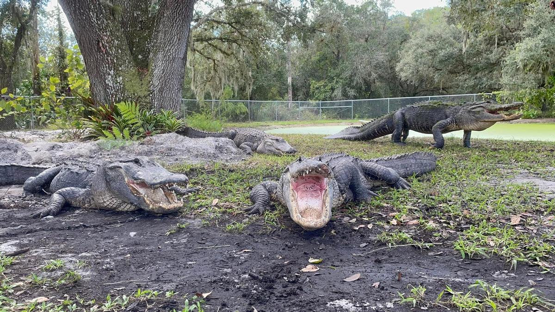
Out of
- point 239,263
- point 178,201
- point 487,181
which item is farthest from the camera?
point 487,181

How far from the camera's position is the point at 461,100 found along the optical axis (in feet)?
64.6

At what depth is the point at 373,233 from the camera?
3148 millimetres

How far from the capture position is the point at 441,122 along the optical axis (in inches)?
331

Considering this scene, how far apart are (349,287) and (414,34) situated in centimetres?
3159

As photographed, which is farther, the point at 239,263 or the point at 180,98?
the point at 180,98

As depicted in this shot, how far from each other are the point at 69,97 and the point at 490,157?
10.4m

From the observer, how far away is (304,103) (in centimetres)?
2689

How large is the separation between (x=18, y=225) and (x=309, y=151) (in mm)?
5630

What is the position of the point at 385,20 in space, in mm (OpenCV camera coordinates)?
(10161, -12695, 34031)

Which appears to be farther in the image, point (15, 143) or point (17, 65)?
point (17, 65)

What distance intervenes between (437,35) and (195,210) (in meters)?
26.5

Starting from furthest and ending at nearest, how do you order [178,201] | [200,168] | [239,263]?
[200,168] → [178,201] → [239,263]

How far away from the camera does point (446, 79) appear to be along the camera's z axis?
1049 inches

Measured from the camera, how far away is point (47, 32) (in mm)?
47719

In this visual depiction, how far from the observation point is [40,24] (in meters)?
43.0

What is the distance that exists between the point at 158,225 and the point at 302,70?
31626mm

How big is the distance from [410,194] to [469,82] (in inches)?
962

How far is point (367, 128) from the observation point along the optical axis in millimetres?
10125

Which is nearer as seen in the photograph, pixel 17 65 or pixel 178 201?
pixel 178 201

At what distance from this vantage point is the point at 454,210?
3.56 metres

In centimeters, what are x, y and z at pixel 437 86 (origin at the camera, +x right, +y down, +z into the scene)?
(1359, -592, 3080)

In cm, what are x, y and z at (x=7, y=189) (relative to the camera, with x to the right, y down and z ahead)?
(-371, 46, 500)
